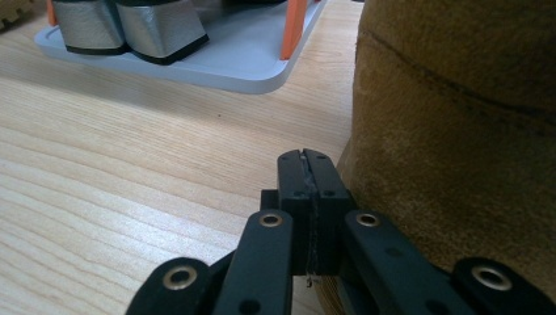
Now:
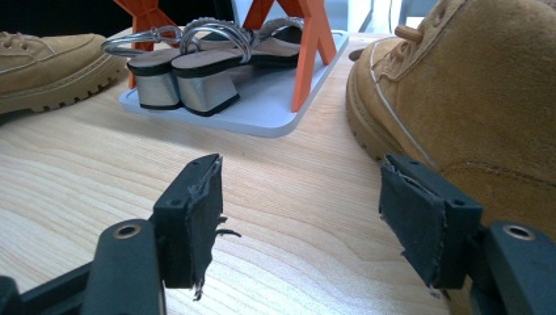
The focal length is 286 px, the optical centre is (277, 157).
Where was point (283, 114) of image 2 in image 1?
[270, 63]
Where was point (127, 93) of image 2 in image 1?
[48, 32]
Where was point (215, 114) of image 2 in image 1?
[176, 62]
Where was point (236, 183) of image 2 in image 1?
[213, 157]
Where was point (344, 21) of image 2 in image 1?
out of view
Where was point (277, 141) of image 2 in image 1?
[263, 98]
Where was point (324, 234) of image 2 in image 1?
hidden
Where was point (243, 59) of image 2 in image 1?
out of view
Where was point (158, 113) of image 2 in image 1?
[94, 60]
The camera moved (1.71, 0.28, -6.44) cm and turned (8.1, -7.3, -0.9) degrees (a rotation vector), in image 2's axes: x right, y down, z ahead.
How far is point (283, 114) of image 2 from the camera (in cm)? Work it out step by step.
Same point in image 1: (270, 63)
Lens distortion: small
With the camera's turn undone = (270, 63) rotated by (-8.1, 7.3, 0.9) degrees = (307, 106)
Disparity in x = 307 - 283 = 24 px
Pixels from centre = 307 - 277 = 30 px
Depth = (focal length × move right - pixels from centre × move ahead) / disparity = (286 × 1.71 - 30 × (-6.44)) / 24 = (489.06 - (-193.2)) / 24 = 682.26 / 24 = 28.4 cm
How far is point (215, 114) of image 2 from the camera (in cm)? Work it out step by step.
Same point in image 1: (176, 62)
Lens distortion: small
With the camera's turn undone = (176, 62) rotated by (-8.1, 7.3, 0.9) degrees = (219, 106)
Disparity in y = 106 - 114 = -8 px, too small to triangulate
Estimated depth ≈ 30.3 cm
